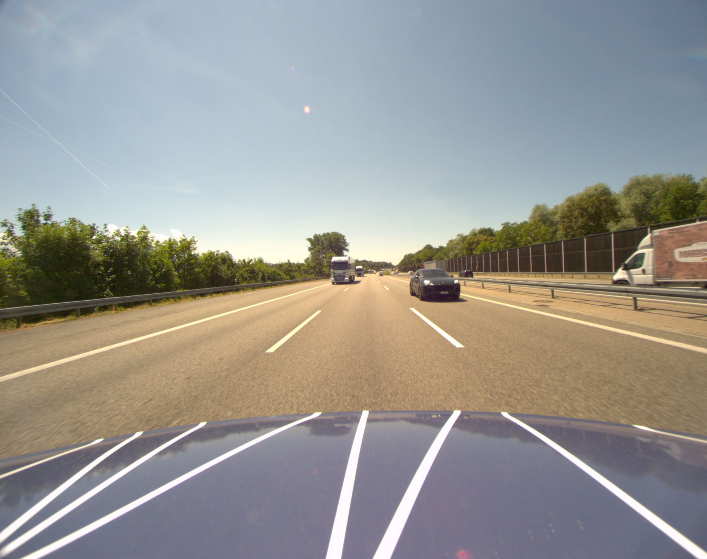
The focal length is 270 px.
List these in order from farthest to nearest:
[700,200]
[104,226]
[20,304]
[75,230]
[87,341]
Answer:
[700,200]
[104,226]
[75,230]
[20,304]
[87,341]

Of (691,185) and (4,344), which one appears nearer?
(4,344)

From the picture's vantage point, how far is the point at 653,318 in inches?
307

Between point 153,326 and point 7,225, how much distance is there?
12851mm

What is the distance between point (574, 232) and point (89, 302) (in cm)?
5475

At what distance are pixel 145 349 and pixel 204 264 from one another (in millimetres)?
23992

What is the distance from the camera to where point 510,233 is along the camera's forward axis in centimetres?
5576

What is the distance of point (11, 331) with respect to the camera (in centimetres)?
999

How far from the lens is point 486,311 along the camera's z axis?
10.4m

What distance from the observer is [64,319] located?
13.7 metres

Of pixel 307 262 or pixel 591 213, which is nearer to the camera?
pixel 591 213

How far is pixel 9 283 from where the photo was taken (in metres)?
12.0

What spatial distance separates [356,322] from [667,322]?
8728 millimetres

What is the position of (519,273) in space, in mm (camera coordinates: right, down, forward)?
(31832, -1055, 50000)

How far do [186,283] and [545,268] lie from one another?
49.9 metres

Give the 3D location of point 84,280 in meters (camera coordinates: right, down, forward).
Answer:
(-13.99, 0.08, 14.89)

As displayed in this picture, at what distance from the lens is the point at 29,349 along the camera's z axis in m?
7.27

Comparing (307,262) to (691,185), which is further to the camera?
(307,262)

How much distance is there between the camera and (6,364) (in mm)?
5945

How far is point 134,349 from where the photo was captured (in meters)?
6.71

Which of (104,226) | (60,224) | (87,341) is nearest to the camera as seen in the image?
(87,341)

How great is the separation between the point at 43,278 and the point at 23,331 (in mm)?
4646

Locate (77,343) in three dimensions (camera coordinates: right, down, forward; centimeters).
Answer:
(-741, 171, 771)
